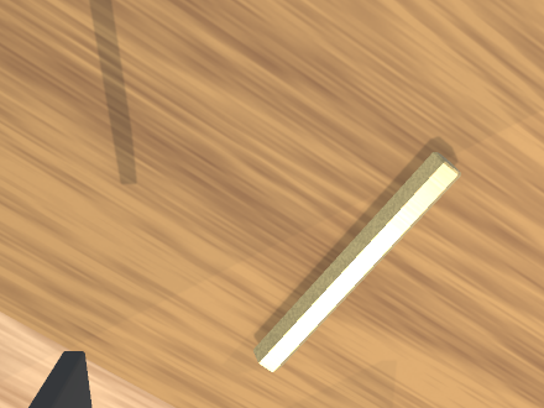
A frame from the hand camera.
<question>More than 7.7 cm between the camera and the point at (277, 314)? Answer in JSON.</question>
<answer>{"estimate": true}</answer>
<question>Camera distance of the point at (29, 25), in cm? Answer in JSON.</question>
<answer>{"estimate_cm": 13.0}</answer>
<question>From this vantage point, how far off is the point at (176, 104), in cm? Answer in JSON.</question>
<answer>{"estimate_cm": 13.4}</answer>
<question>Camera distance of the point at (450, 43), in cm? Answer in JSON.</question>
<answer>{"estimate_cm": 12.7}</answer>
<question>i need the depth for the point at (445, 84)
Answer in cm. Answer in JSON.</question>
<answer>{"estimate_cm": 13.0}</answer>
